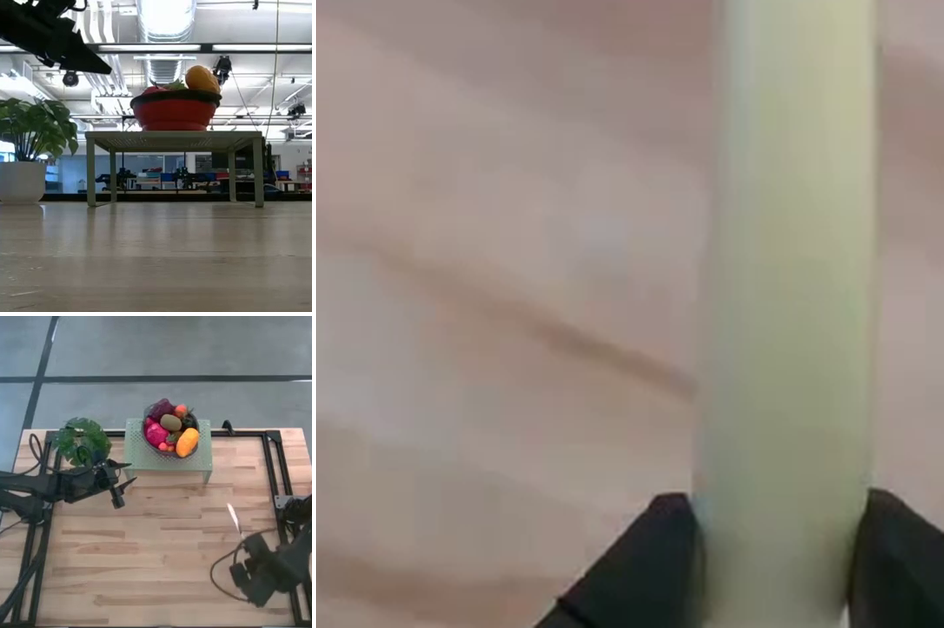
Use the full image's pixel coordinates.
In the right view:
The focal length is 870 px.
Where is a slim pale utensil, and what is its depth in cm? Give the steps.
Position in the image: (793, 267)
Opposite edges: (703, 270), (874, 275)
Apparent span = √((874 - 703)² + (275 - 270)²) = 171 px
Physical span ≈ 1.9 cm
Distance from the camera = focal length × physical span / apparent span = 870 × 1.9 / 171 = 9.7 cm
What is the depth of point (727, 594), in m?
0.099
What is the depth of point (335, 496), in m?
0.219
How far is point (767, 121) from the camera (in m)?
0.093
